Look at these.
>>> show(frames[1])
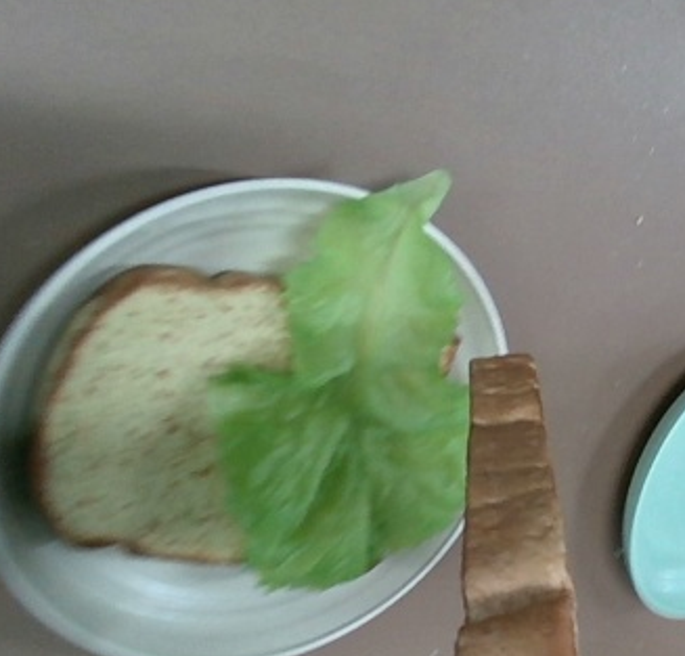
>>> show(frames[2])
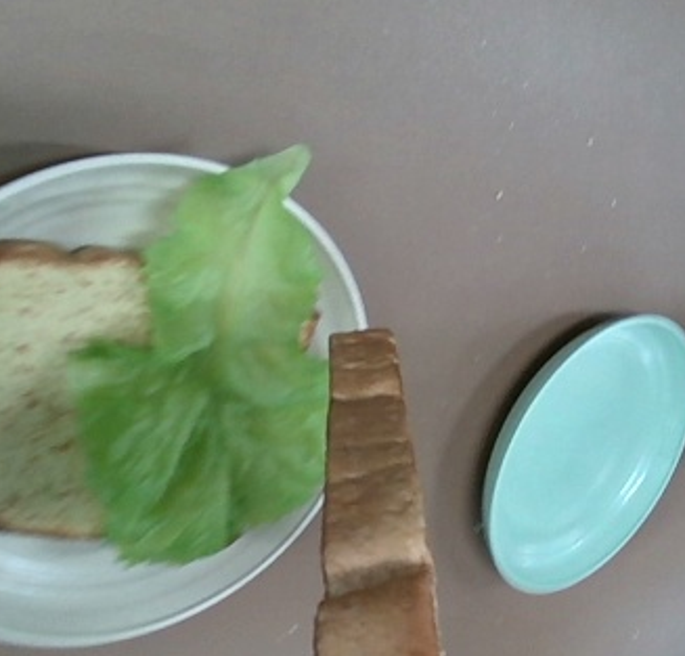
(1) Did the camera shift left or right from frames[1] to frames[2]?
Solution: right
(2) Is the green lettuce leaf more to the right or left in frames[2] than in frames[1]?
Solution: left
